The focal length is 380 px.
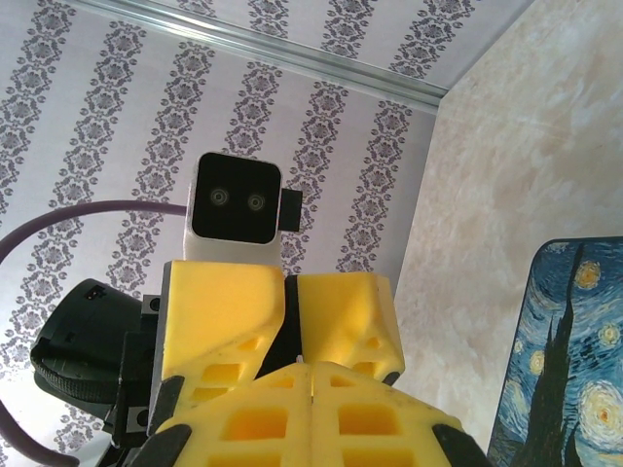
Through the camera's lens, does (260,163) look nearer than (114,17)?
Yes

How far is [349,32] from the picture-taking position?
65.3 centimetres

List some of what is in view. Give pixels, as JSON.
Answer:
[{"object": "key", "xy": [299, 357]}]

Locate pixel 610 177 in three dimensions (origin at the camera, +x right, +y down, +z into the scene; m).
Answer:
(0.206, -0.041, 0.261)

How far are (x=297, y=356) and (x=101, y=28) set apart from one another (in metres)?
0.819

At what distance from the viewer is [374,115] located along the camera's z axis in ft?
2.481

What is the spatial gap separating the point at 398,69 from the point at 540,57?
358 millimetres

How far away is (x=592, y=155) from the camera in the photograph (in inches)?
11.18

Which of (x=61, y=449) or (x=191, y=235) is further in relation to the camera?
(x=61, y=449)

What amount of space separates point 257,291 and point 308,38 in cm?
70.7

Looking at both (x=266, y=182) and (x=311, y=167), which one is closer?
(x=266, y=182)

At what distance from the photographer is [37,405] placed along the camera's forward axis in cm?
66.8

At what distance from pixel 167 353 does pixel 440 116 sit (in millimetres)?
681

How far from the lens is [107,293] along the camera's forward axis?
225mm

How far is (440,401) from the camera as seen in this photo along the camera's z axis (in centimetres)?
41.0

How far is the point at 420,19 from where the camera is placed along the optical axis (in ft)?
1.903

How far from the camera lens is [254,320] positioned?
3.80 inches

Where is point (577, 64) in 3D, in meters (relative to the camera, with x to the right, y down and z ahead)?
(0.231, -0.151, 0.329)
